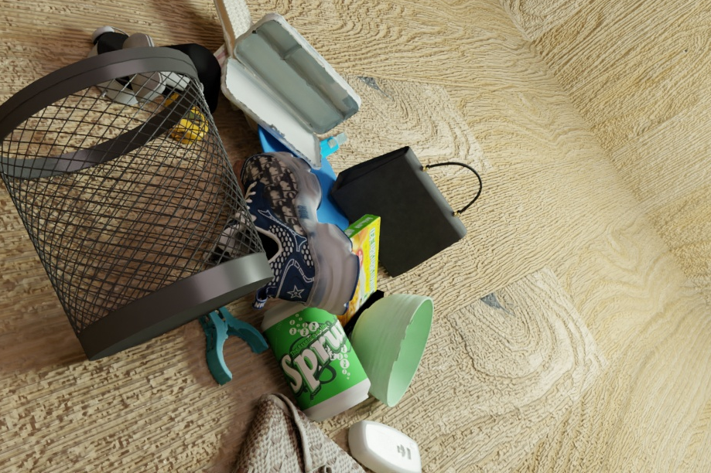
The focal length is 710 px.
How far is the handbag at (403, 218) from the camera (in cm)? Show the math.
Edge pixels: (353, 221), (454, 162)
Real span ≈ 17.9 cm
Span in pixels = √((454 - 353)² + (221 - 162)²) = 117 px
Depth = focal length × real span / span in pixels = 710 × 17.9 / 117 = 108.6 cm
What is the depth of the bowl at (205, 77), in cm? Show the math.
Edge pixels: (171, 45), (215, 111)
Real span ≈ 11.3 cm
Span in pixels = √((215 - 171)² + (111 - 45)²) = 79 px
Depth = focal length × real span / span in pixels = 710 × 11.3 / 79 = 101.6 cm
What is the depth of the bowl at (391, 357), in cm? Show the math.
Edge pixels: (417, 295), (381, 402)
Real span ≈ 15.0 cm
Span in pixels = √((417 - 381)² + (402 - 295)²) = 113 px
Depth = focal length × real span / span in pixels = 710 × 15.0 / 113 = 94.2 cm
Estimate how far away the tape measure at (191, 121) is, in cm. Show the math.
Edge pixels: (178, 93), (179, 142)
Real span ≈ 6.6 cm
Span in pixels = √((179 - 178)² + (142 - 93)²) = 49 px
Depth = focal length × real span / span in pixels = 710 × 6.6 / 49 = 95.6 cm
